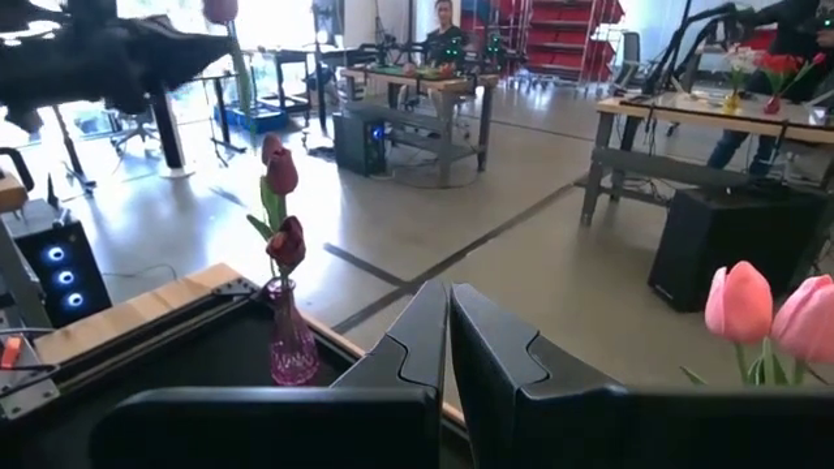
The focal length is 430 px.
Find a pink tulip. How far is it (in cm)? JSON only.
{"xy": [739, 304], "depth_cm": 25.0}
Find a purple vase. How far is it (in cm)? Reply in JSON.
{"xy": [293, 352], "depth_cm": 56.5}
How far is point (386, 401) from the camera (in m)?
0.035
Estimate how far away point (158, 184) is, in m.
3.442
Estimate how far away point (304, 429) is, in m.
0.034
